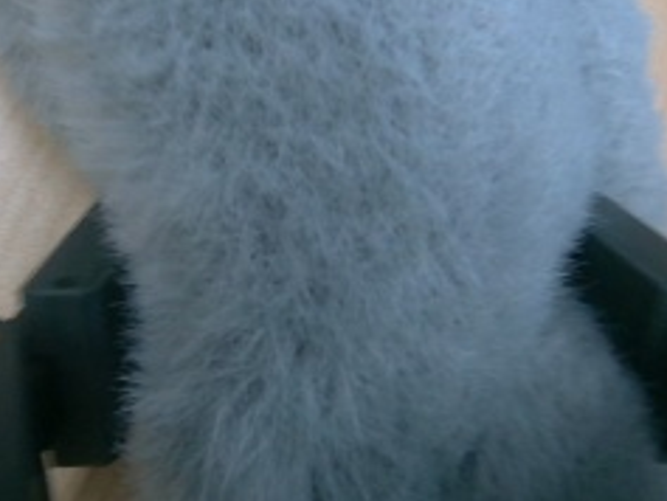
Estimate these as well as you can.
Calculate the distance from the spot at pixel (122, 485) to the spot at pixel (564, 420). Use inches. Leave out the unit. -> 2.6
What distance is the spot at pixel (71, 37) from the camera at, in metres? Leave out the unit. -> 0.085
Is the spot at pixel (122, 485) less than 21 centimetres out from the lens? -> Yes
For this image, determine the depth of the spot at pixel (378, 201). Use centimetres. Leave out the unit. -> 8.1
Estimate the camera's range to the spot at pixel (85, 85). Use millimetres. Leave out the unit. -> 85
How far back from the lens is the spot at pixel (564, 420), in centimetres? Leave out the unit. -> 8.4
